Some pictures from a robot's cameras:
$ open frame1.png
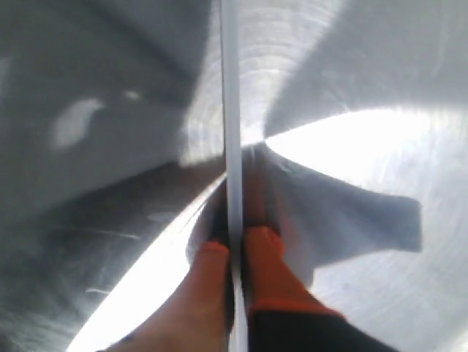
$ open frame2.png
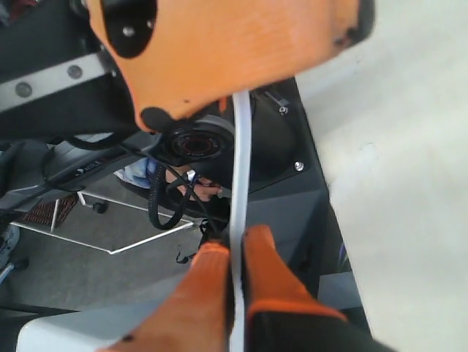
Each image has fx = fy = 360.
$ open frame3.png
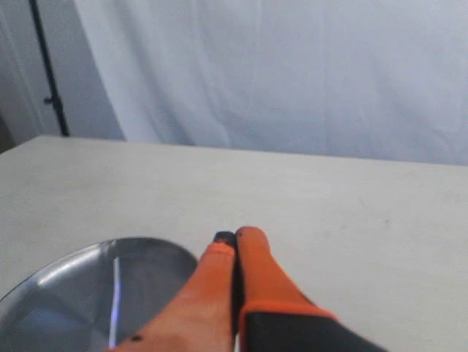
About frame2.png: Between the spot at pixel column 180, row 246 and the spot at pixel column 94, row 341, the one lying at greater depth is the spot at pixel column 180, row 246.
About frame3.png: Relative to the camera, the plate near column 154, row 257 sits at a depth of 48 centimetres.
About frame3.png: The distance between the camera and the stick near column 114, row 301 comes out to 43 centimetres.
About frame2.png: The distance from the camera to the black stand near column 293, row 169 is 39 centimetres.
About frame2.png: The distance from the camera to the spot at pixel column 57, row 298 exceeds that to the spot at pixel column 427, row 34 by 241 centimetres.
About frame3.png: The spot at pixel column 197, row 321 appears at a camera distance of 7 centimetres.
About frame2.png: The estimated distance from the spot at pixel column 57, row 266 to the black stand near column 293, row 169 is 311 centimetres.
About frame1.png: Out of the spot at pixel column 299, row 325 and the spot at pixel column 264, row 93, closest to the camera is the spot at pixel column 299, row 325.
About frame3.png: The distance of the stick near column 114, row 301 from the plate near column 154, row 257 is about 7 centimetres.
